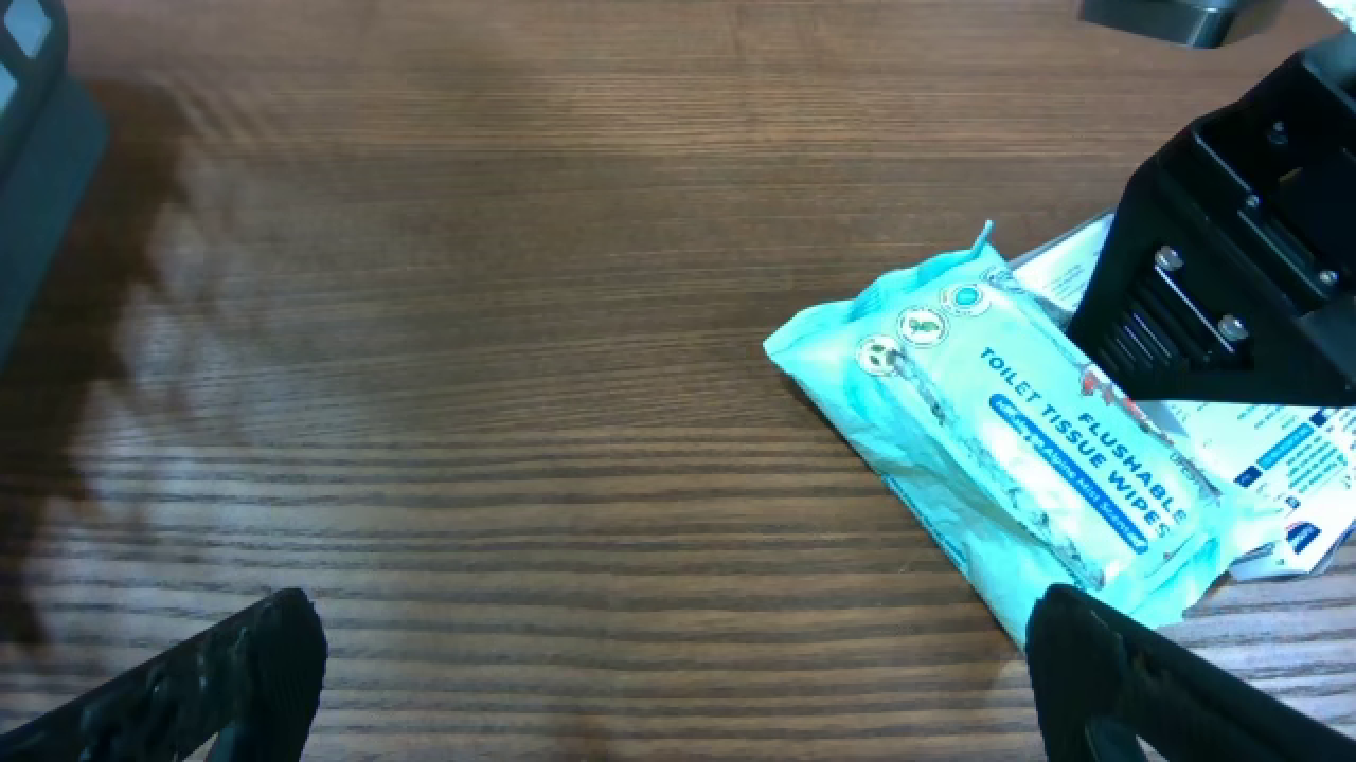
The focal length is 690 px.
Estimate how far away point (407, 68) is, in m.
0.291
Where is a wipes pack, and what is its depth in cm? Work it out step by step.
Position in the image: (1056, 496)
Edges: (887, 275), (1179, 613)
Span in the image = √((1179 − 887)² + (613 − 275)²) = 447 px
Physical span ≈ 11.9 cm
Depth = focal length × physical span / span in the image = 690 × 11.9 / 447 = 18.4 cm
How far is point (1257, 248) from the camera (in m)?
0.148
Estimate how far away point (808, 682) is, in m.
0.183
